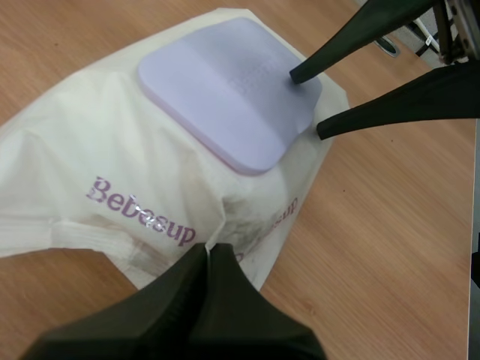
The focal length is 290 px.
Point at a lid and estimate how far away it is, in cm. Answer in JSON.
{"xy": [224, 98], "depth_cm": 13.6}
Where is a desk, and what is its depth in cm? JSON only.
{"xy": [391, 247], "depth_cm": 24.4}
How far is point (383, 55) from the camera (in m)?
0.508
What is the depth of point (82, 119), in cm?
11.6
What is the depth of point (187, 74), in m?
0.134
